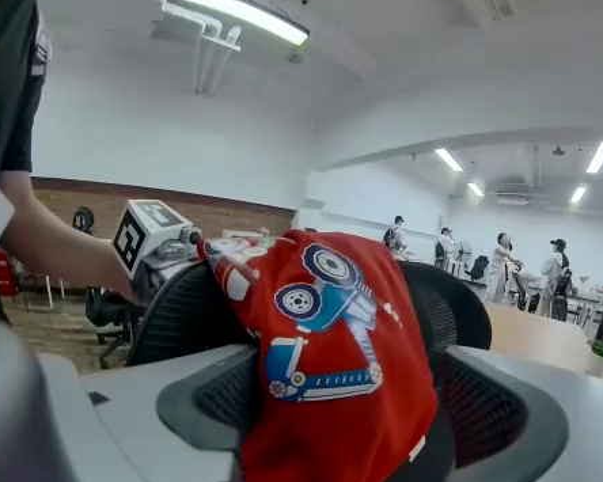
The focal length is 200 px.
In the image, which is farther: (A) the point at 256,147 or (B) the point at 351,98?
(A) the point at 256,147

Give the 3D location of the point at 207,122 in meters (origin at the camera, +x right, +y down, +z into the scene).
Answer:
(-1.375, -1.619, 2.663)

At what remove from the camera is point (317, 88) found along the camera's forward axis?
2.774 metres

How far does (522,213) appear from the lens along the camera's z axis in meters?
3.570

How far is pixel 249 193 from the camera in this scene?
3117 millimetres

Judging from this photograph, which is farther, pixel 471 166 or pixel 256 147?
pixel 471 166

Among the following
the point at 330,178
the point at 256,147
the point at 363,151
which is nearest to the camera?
the point at 363,151

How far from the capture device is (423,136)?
1612 millimetres

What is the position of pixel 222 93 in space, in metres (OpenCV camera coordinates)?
(-1.228, -2.085, 2.625)

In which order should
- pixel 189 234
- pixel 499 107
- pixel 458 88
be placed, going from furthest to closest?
pixel 458 88 > pixel 499 107 > pixel 189 234

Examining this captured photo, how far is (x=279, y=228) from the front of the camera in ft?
11.506

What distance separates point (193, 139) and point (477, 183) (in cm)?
652.1

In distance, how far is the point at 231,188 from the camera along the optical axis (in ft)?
9.842

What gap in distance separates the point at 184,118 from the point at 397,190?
14.107ft

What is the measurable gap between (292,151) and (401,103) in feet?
6.114

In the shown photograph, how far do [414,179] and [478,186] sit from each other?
6.752 feet

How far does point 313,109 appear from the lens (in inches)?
127.03

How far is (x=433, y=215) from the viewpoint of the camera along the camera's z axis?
5.074 meters

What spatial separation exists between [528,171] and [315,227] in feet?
17.676

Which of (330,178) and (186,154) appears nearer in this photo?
(186,154)

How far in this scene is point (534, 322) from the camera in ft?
2.620

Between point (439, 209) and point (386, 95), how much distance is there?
4.461m

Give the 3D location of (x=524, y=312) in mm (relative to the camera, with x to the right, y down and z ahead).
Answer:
(1748, 593, 975)
